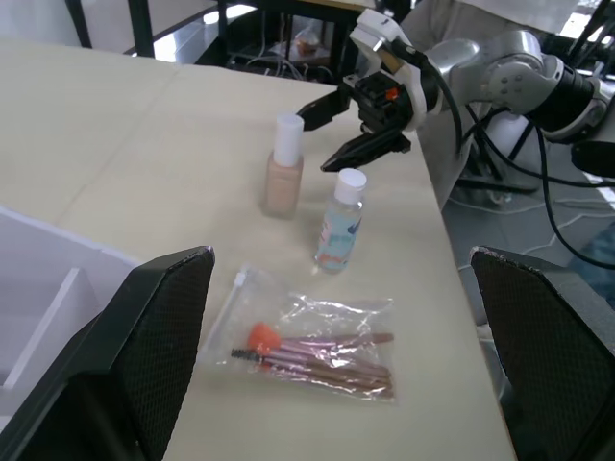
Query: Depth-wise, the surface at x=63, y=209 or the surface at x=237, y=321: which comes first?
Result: surface at x=237, y=321
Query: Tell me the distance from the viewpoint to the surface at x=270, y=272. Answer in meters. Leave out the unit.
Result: 0.37
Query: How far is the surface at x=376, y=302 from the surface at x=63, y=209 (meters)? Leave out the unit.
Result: 0.34
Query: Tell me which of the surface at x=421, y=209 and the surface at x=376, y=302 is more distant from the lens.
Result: surface at x=421, y=209
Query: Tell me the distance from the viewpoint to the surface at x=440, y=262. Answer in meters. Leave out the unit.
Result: 0.41
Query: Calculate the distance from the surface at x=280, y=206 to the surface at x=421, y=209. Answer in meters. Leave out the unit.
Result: 0.18
